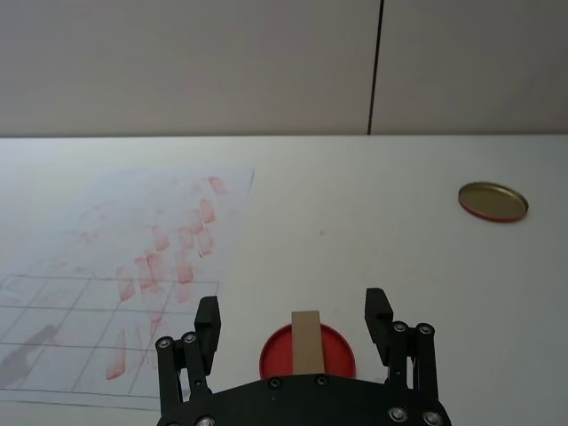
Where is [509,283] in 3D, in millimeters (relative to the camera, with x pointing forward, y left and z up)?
(297, -194, -60)

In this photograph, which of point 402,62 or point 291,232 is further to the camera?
point 402,62

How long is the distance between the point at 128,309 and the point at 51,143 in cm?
36.0

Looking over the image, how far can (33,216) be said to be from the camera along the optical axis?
0.39 metres

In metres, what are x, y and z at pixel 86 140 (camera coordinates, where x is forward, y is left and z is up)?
(0.522, 0.297, 0.109)

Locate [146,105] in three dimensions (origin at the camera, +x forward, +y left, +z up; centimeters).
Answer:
(49.2, 19.4, 15.3)

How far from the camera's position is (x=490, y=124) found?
1.521 ft

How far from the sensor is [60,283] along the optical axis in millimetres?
322

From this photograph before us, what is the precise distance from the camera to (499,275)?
304 millimetres

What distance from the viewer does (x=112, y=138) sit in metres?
0.52

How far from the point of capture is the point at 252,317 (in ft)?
0.94

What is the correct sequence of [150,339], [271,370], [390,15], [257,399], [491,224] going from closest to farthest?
[257,399] → [271,370] → [150,339] → [491,224] → [390,15]

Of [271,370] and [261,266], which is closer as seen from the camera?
[271,370]

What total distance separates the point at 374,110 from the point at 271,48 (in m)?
0.16

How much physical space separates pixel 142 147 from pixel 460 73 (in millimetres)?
430

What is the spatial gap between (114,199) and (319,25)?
31.5 centimetres

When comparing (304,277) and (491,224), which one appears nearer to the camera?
(304,277)

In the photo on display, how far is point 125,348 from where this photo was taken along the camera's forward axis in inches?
10.66

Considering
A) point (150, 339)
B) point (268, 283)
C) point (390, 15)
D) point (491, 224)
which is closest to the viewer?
point (150, 339)

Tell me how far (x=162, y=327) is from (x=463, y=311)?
0.799 feet

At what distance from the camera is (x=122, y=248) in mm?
351

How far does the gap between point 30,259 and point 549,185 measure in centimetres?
55.7

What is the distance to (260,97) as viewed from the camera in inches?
18.48
